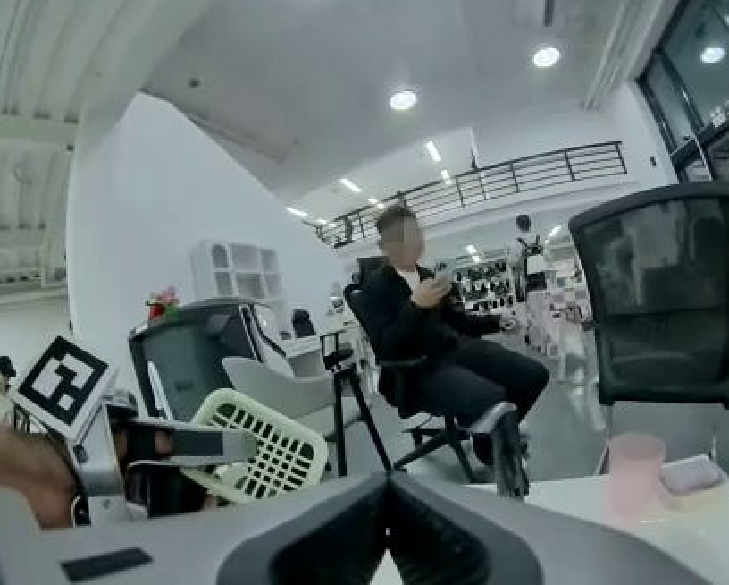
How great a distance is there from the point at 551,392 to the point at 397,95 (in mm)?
5783

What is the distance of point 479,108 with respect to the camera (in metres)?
5.415

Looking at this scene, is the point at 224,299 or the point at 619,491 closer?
the point at 619,491

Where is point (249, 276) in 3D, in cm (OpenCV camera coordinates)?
(-127.1, -20.0, 291.5)

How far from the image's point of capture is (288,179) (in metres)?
7.495

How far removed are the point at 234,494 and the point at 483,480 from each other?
3.783 ft

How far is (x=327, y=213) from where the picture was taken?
7793 millimetres

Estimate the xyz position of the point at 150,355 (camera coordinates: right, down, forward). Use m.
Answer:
(-1.095, 0.273, 1.166)

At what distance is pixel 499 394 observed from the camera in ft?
2.438

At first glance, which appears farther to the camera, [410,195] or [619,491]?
[410,195]

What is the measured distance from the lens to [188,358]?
1.073 m

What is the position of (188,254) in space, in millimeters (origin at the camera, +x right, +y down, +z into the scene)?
(-1723, -413, 2459)

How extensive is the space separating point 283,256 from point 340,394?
123.80 inches

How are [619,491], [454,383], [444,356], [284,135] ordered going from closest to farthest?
[619,491]
[454,383]
[444,356]
[284,135]

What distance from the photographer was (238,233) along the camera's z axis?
3.135 metres

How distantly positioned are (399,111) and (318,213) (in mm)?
3482

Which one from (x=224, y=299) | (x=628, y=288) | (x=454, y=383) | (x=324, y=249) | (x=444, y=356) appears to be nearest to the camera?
(x=628, y=288)

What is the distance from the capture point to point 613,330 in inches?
24.60

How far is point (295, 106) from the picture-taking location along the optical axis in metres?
5.398

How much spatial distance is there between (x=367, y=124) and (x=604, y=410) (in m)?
6.953

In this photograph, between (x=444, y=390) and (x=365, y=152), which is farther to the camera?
(x=365, y=152)

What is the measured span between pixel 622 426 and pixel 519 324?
81.7 cm

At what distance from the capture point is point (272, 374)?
86.5cm
